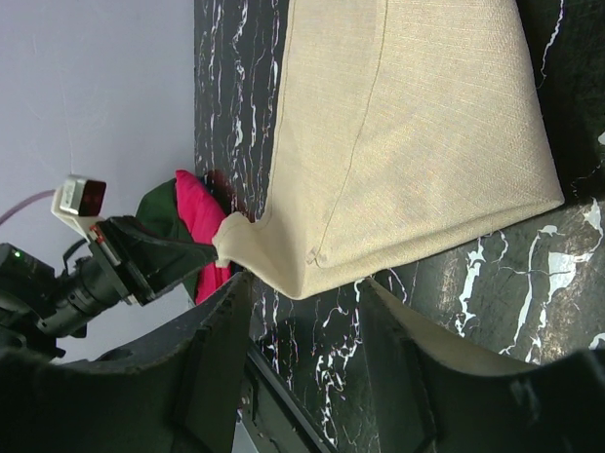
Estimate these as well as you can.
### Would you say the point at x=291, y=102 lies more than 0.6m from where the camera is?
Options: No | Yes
No

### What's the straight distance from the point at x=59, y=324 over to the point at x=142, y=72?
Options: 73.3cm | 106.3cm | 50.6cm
50.6cm

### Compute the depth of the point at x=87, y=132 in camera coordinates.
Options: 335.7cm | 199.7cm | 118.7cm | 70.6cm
70.6cm

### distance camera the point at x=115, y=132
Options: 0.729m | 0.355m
0.729m

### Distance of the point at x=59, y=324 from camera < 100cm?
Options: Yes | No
Yes

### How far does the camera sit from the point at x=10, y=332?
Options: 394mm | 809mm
394mm

